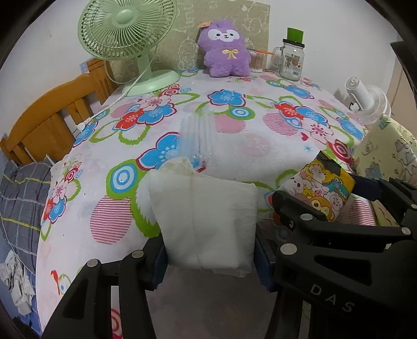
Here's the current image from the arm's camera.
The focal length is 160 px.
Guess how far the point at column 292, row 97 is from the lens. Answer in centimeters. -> 29.9 centimeters
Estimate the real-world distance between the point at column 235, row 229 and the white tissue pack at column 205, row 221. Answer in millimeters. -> 17 millimeters
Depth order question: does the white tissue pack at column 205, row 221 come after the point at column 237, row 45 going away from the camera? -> nope
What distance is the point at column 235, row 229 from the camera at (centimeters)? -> 8.7 centimeters
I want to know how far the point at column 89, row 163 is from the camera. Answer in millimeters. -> 193 millimeters
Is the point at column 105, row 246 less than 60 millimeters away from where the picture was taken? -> nope
